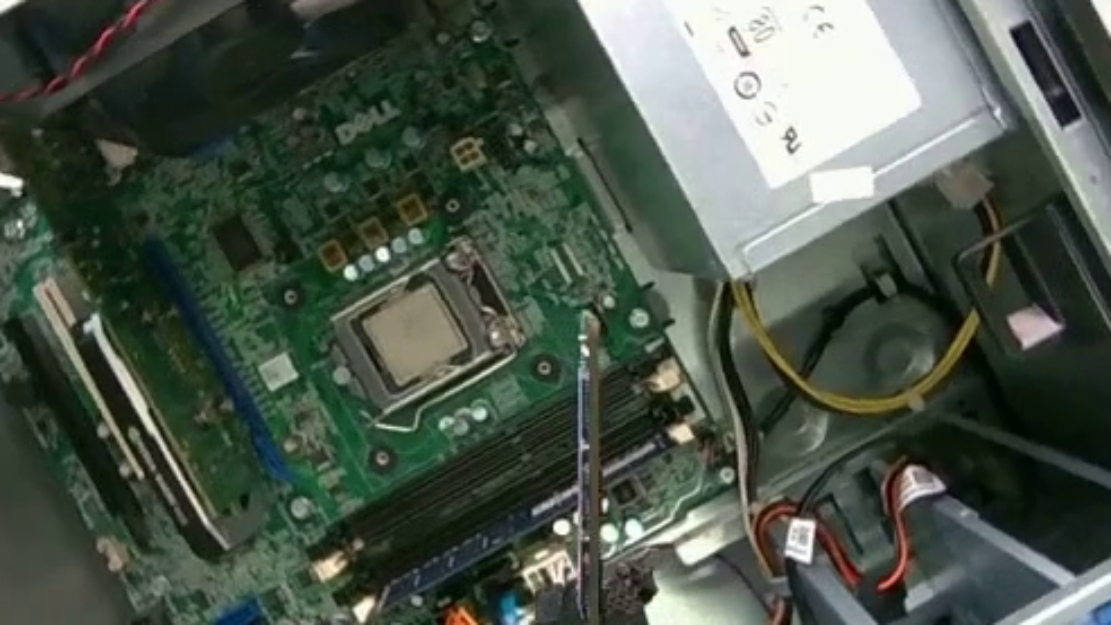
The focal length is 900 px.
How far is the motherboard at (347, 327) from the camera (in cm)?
36.5
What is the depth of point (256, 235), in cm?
36.0
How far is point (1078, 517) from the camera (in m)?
0.252
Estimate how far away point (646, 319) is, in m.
0.359
